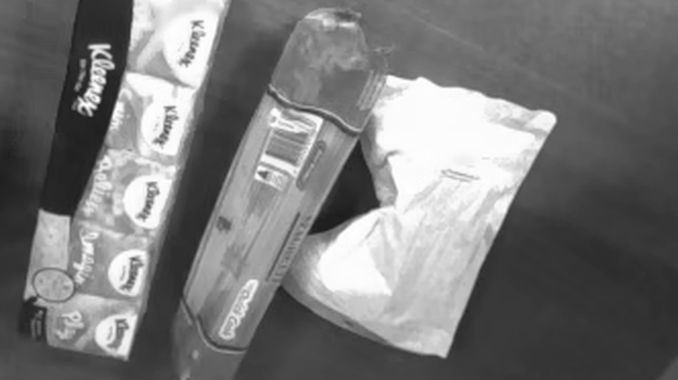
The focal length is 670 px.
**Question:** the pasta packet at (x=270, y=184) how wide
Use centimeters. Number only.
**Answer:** 6.5

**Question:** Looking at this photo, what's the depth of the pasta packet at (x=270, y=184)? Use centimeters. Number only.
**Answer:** 42.8

